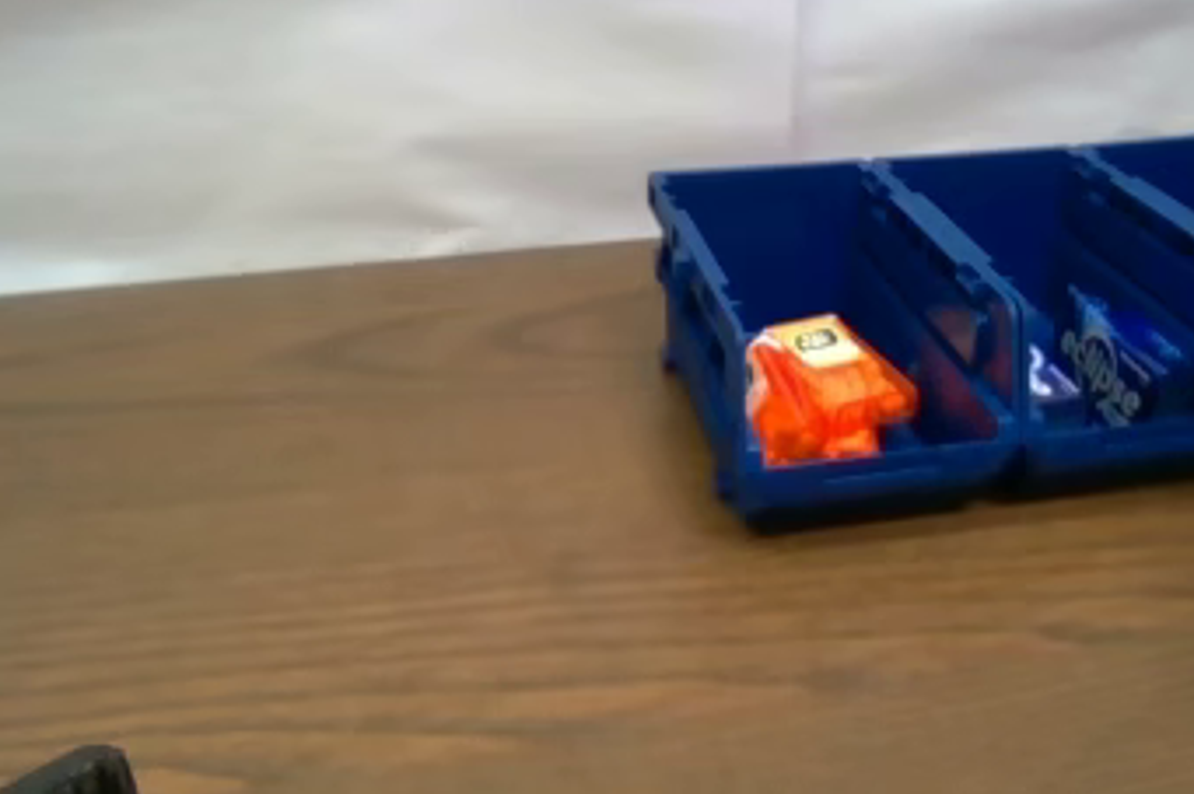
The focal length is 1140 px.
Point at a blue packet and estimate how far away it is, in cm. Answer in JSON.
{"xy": [1129, 362], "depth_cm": 43.7}
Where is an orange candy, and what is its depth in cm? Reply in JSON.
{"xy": [835, 393], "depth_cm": 40.8}
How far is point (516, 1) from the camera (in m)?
0.540
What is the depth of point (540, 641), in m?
0.359
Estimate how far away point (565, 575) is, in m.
0.387
